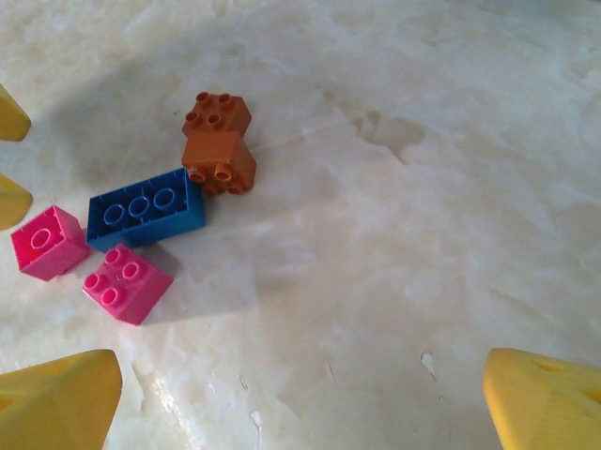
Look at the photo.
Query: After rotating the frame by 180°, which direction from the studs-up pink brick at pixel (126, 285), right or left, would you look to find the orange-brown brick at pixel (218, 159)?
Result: left
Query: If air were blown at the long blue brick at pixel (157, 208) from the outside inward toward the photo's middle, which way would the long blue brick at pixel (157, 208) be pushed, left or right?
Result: right
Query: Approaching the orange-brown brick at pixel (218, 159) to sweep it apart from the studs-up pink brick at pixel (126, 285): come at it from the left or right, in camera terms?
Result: left
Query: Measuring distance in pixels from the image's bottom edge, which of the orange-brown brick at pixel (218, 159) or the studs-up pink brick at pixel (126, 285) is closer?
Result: the studs-up pink brick
